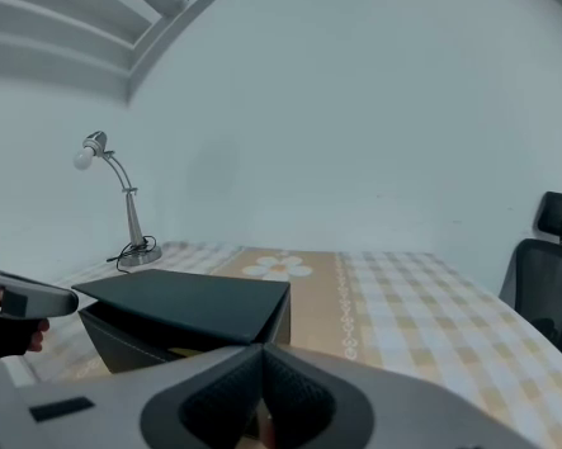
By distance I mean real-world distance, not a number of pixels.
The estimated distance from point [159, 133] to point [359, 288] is 89.6 cm.
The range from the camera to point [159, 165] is 69.9 cm.
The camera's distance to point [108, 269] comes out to 46.3 cm.
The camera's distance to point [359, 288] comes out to 36.5 cm.
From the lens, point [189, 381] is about 5.1 cm away.
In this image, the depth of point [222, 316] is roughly 11.0 cm.
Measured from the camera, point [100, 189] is 59.5 cm away.
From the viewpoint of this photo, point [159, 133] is 67.8 cm away.
